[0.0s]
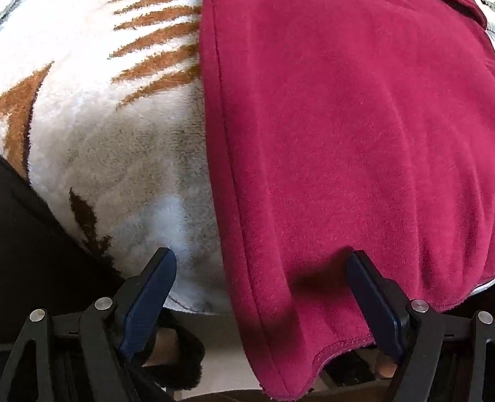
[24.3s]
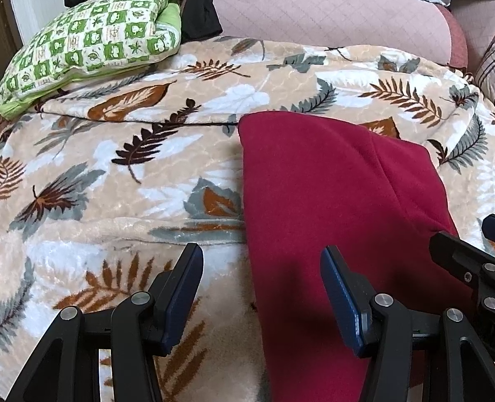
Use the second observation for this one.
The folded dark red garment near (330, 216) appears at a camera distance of 17.8 centimeters.
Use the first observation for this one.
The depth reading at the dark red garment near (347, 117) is 11.0 centimeters.
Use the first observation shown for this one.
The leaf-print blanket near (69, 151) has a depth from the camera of 10.7 centimeters.
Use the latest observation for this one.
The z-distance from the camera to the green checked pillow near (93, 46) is 37.4 centimeters.
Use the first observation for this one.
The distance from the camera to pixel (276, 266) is 8.9 centimeters.
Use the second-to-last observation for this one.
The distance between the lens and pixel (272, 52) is 10.8 centimeters.
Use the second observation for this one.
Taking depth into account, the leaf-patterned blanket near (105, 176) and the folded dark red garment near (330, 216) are 27.2 centimeters apart.
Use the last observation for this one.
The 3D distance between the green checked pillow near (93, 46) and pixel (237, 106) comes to 33.6 centimeters.
